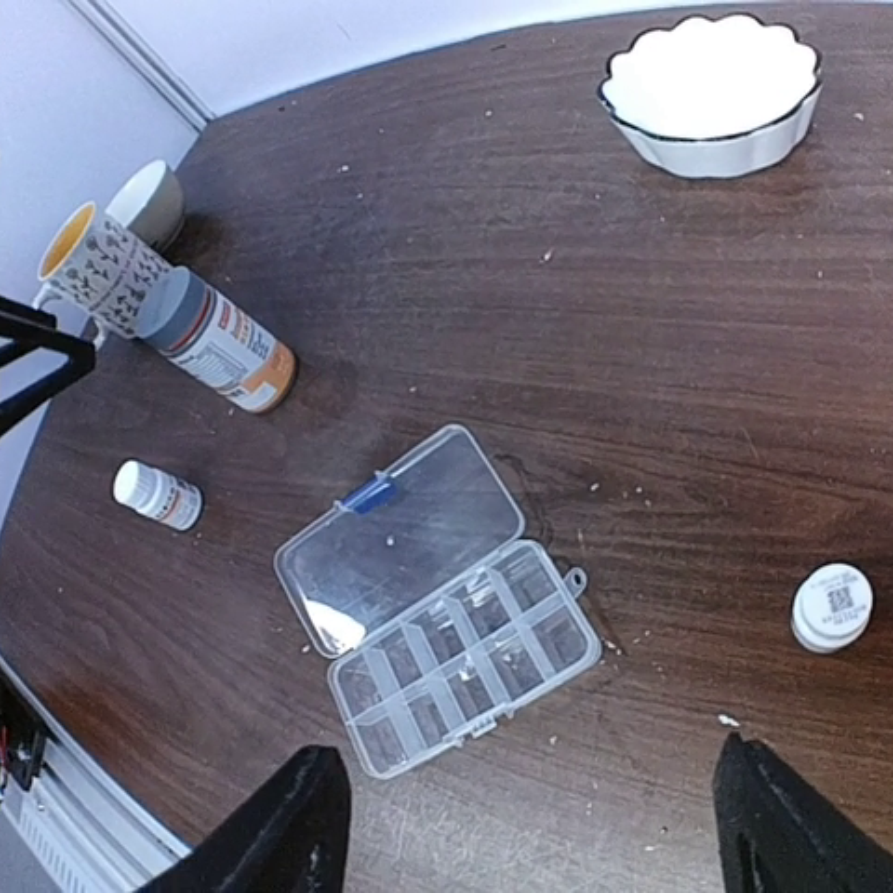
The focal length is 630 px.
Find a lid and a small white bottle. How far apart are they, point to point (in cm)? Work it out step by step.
Lid: pixel (434, 512), depth ~ 32.2 cm
Small white bottle: pixel (162, 497), depth ~ 37.3 cm
Offset across the image ~ 19.4 cm
Depth offset = 37.3 - 32.2 = 5.1 cm
Total distance = sqrt(offset across the image**2 + depth offset**2) = sqrt(19.4**2 + 5.1**2) = 20.1 cm
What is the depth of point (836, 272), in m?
0.29
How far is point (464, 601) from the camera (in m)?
0.30
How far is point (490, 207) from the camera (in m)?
0.41
